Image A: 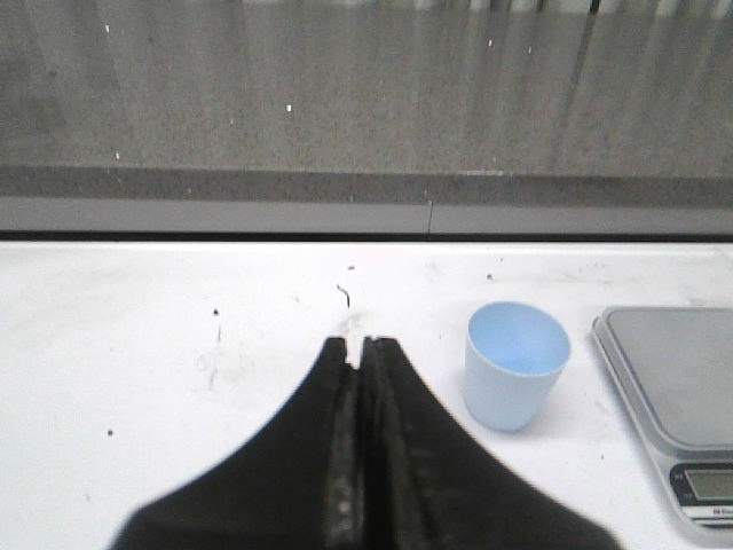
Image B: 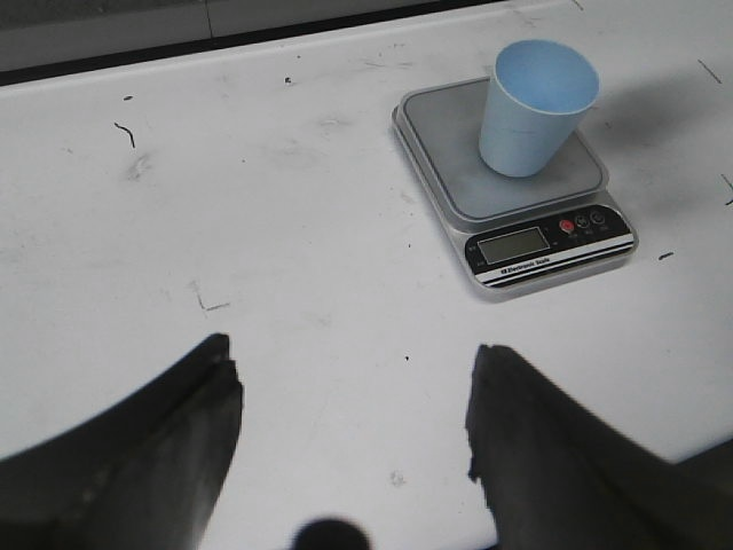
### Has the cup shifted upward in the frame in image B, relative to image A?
yes

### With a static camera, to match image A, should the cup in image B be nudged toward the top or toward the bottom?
toward the bottom

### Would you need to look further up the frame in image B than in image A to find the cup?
yes

